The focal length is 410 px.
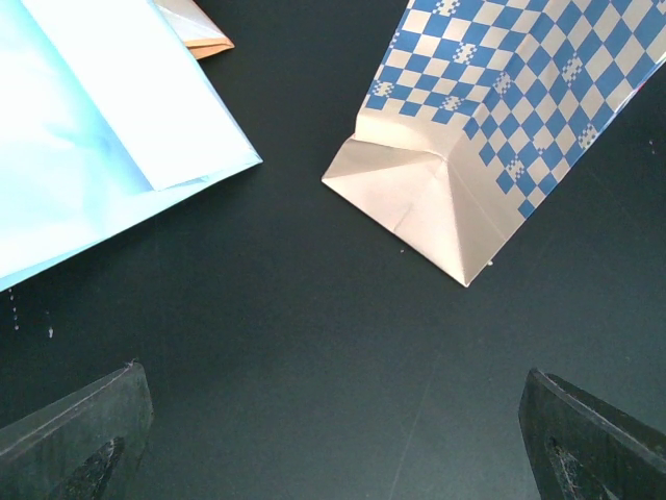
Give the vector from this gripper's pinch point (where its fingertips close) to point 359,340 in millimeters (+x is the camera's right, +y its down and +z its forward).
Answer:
(18, 31, 204)

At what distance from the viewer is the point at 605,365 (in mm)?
330

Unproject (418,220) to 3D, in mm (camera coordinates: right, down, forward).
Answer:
(67, -26, 325)

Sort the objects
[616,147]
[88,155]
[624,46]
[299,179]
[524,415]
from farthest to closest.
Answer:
[616,147], [299,179], [88,155], [624,46], [524,415]

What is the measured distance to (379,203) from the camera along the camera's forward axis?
1.102 feet

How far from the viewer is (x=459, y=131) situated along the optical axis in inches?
10.90

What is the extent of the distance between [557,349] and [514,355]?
0.132 ft

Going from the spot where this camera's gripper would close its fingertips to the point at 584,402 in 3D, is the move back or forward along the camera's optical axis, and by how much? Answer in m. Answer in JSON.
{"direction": "back", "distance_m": 0.021}

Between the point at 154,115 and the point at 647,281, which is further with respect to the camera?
the point at 647,281

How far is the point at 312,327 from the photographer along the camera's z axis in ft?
0.976

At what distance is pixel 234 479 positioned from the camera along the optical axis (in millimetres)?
249

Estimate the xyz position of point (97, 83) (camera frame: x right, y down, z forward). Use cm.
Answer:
(-15.9, -11.3, 27.0)

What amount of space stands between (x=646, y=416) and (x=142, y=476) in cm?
36.9

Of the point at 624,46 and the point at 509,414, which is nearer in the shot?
the point at 624,46

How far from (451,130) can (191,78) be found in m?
0.211

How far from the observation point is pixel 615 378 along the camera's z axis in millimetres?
327

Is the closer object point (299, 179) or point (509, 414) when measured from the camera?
point (509, 414)

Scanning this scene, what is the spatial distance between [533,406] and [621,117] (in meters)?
0.515

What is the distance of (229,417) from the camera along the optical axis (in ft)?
0.861

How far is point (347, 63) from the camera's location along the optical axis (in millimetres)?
418

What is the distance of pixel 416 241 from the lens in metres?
0.334

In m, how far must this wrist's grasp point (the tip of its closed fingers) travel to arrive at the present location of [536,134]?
0.194

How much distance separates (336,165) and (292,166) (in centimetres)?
4.5

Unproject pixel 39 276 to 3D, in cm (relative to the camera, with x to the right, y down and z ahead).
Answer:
(-20.0, 1.6, 27.3)

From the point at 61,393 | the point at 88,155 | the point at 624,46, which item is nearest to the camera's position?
the point at 624,46

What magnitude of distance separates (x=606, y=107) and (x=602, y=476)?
0.568 feet

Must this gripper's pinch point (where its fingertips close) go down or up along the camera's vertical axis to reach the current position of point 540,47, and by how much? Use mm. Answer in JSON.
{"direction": "up", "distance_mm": 140}
